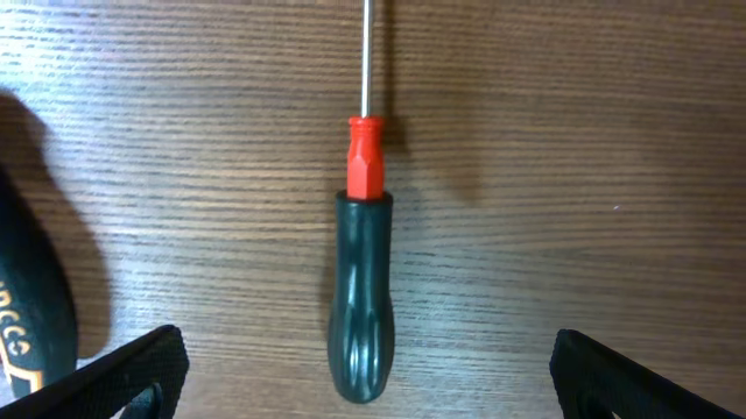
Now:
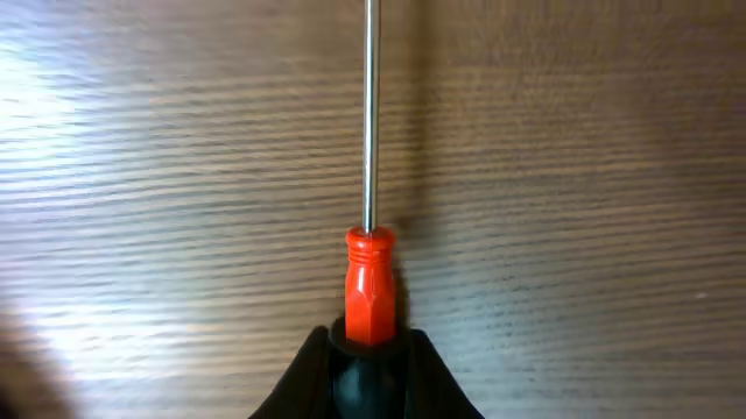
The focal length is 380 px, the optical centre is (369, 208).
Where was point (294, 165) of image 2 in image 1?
[314, 63]
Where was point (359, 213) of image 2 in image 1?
[358, 107]
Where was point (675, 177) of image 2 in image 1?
[601, 106]
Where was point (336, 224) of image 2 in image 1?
[341, 115]
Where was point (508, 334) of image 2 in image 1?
[466, 225]
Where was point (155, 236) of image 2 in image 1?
[196, 111]
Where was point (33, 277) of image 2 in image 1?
[90, 136]
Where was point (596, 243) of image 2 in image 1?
[539, 154]
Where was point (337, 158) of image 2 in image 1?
[346, 61]
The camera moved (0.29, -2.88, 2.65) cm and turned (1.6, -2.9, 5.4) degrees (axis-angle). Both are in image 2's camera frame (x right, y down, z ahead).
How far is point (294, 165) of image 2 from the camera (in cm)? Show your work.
Same point in image 1: (314, 63)
Lens distortion: small
With the camera's turn undone = (314, 63) rotated by (-1.6, 2.9, -5.4) degrees = (321, 81)
Shift in y = 81 - 165 = -84 px
Pixels from centre = 81 - 208 = -127 px
Depth = (focal length * move down - pixels from centre * move ahead) / shift = (380 * (-2.88) - (-127) * 2.65) / (-84) = (-1094.4 - (-336.55)) / (-84) = -757.85 / (-84) = 9.0 cm
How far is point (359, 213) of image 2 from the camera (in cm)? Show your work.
Same point in image 1: (358, 107)
Lens distortion: small
With the camera's turn undone = (358, 107) rotated by (-1.6, 2.9, -5.4) degrees = (368, 119)
Shift in y = 119 - 213 = -94 px
Pixels from centre = 119 - 208 = -89 px
Depth = (focal length * move down - pixels from centre * move ahead) / shift = (380 * (-2.88) - (-89) * 2.65) / (-94) = (-1094.4 - (-235.85)) / (-94) = -858.55 / (-94) = 9.1 cm
